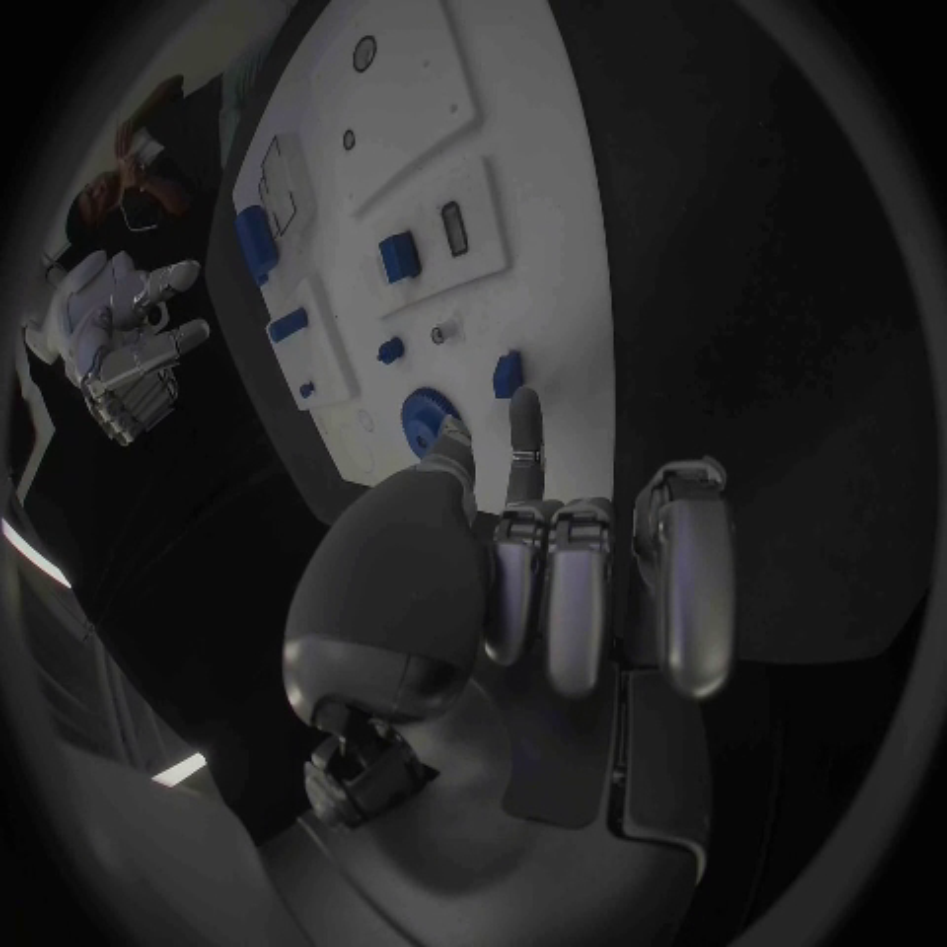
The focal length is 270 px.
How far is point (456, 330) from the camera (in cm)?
17.1
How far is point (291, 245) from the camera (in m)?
0.195
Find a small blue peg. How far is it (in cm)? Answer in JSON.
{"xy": [506, 367], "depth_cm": 14.9}
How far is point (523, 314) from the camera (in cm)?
14.4
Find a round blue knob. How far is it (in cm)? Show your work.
Pixel: (425, 419)
Edge pixels: (406, 436), (443, 395)
Apparent span = √((443 − 406)² + (436 − 395)²) = 55 px
True span ≈ 4.3 cm
Distance from the camera = focal length × true span / apparent span = 270 × 4.3 / 55 = 21.1 cm
